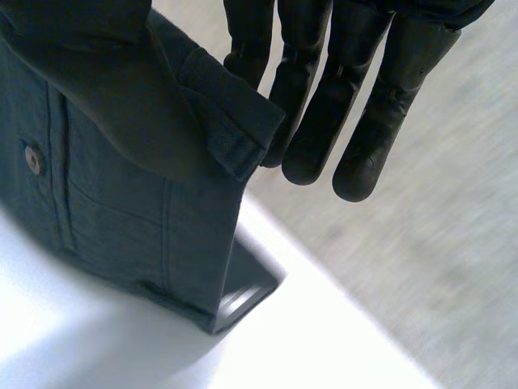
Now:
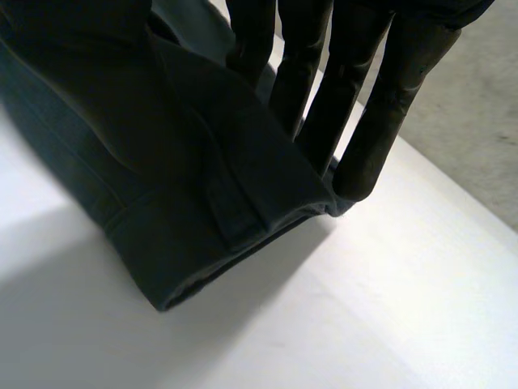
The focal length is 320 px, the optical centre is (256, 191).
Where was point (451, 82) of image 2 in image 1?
[384, 239]
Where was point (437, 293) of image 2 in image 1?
out of view
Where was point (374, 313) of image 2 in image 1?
out of view
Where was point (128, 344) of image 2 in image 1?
out of view
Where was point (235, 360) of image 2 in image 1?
out of view
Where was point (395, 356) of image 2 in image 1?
out of view
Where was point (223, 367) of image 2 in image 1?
out of view
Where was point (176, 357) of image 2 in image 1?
out of view
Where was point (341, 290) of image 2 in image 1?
out of view
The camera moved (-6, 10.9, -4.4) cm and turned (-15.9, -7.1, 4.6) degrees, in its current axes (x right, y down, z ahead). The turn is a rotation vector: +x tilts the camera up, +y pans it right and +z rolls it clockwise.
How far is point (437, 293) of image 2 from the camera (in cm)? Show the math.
Match in image 1: out of view, so can't triangulate
Estimated depth ≈ 24.9 cm
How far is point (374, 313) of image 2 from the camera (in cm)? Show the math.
Match in image 1: out of view, so can't triangulate
Estimated depth ≈ 18.9 cm
